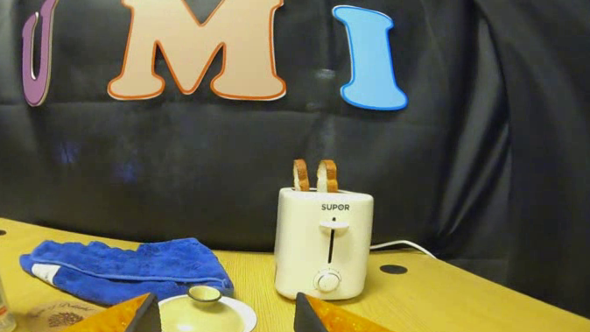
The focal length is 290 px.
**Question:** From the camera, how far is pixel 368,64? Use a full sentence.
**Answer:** Pixel 368,64 is at a depth of 0.594m.

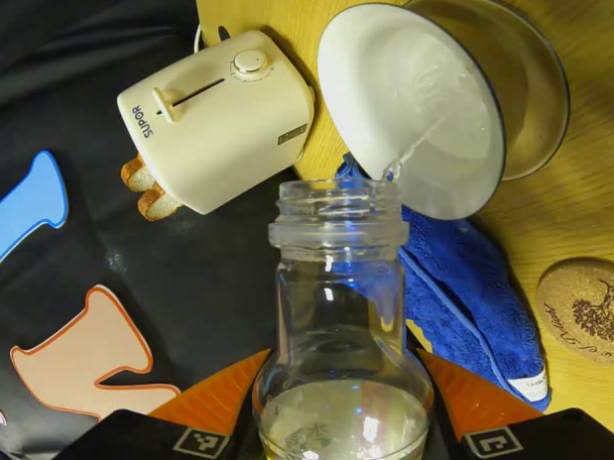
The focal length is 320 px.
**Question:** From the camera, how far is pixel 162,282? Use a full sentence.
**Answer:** Pixel 162,282 is at a depth of 0.415m.

